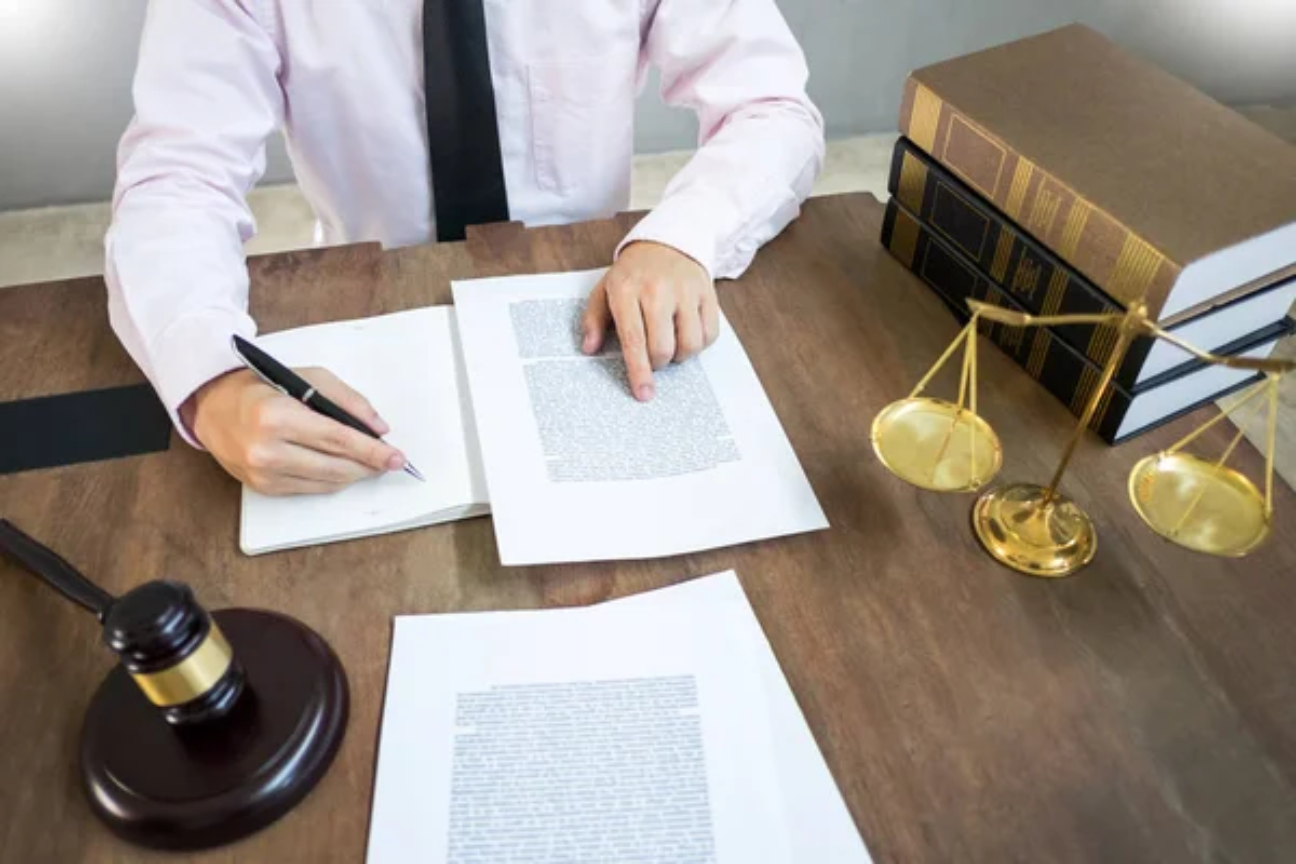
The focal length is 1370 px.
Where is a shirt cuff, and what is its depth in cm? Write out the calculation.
Location: (195, 357)
Edges: (165, 405), (227, 309)
Span in the image = √((227 − 165)² + (405 − 309)²) = 114 px
True span ≈ 7.1 cm
Depth = focal length × true span / span in the image = 1370 × 7.1 / 114 = 85.3 cm
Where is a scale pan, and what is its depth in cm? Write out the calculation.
Location: (1199, 504)
Edges: (1130, 474), (1266, 534)
Span in the image = √((1266 − 1130)² + (534 − 474)²) = 149 px
True span ≈ 8.4 cm
Depth = focal length × true span / span in the image = 1370 × 8.4 / 149 = 77.2 cm
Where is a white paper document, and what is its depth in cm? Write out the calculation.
Location: (618, 439)
Edges: (463, 348), (813, 530)
Span in the image = √((813 − 463)² + (530 − 348)²) = 394 px
True span ≈ 24.4 cm
Depth = focal length × true span / span in the image = 1370 × 24.4 / 394 = 84.8 cm
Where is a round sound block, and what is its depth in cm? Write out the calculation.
Location: (223, 750)
Edges: (96, 813), (344, 672)
Span in the image = √((344 − 96)² + (813 − 672)²) = 285 px
True span ≈ 14.3 cm
Depth = focal length × true span / span in the image = 1370 × 14.3 / 285 = 68.7 cm
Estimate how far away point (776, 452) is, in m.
0.854
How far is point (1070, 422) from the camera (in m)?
0.880
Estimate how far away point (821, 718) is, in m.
0.723
